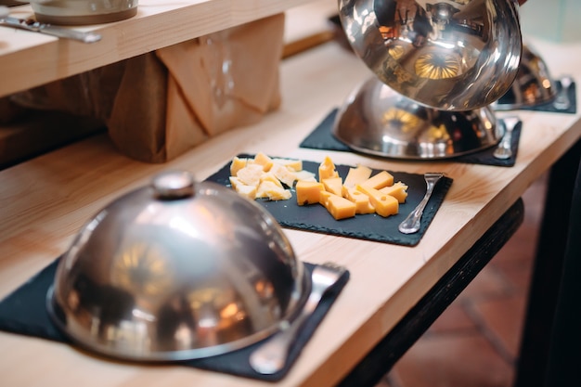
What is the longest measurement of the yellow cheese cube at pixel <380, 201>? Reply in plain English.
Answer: Estimated 2.1 inches.
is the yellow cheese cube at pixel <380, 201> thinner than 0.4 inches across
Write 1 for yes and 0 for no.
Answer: 0
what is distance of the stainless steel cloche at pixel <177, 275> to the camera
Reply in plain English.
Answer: Maybe 39.8 inches.
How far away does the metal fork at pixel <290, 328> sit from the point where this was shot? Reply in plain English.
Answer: It's roughly 40.7 inches from the lens.
